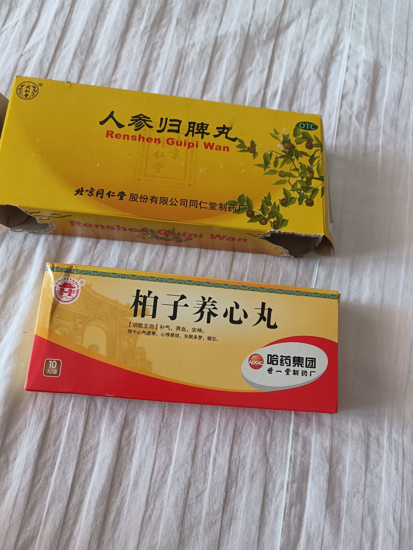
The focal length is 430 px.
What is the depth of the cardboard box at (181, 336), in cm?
23.4
